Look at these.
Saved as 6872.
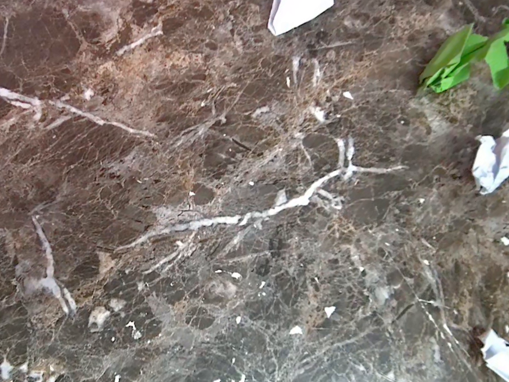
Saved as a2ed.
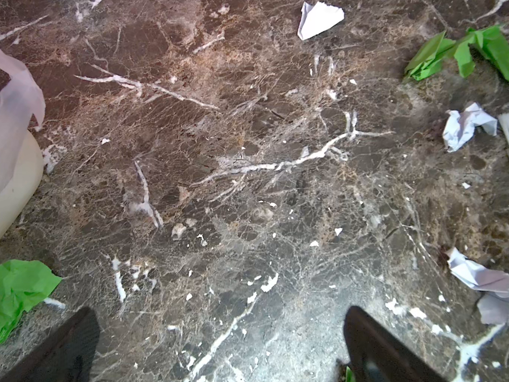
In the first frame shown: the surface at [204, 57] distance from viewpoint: 32.0 cm
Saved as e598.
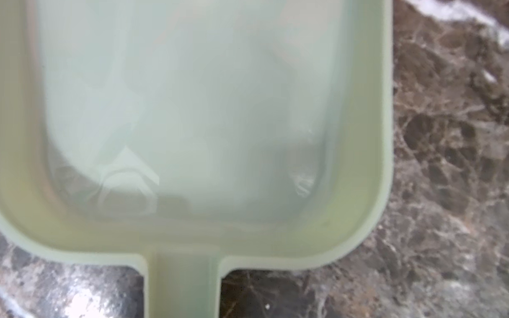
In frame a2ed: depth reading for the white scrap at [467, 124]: 29.2 cm
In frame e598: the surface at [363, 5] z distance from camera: 11.5 cm
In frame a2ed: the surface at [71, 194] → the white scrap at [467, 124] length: 41.5 cm
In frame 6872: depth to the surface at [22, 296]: 23.2 cm
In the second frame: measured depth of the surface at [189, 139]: 26.7 cm
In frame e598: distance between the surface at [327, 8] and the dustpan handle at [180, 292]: 10.5 cm
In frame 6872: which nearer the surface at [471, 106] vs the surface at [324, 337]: the surface at [324, 337]
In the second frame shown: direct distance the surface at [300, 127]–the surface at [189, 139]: 12.4 cm
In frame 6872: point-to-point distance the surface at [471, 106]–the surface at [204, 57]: 22.4 cm
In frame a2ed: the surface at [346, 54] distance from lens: 31.4 cm
